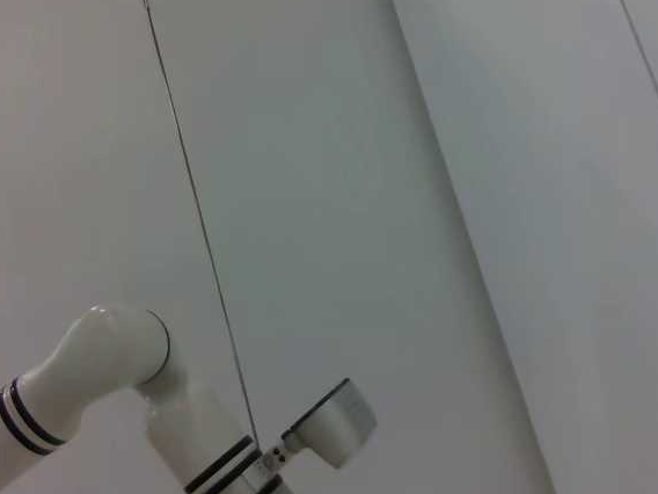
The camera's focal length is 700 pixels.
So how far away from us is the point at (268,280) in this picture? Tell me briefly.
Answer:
I'd estimate 103.5 cm.
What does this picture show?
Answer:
A white robot arm with black bands is in the lower left, in front of plain pale panels with a thin dark line running down them.
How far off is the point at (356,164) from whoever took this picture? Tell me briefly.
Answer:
Estimated at 109.9 cm.
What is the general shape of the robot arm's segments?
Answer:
They are rounded and tube-like.
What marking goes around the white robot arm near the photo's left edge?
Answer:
Black stripes
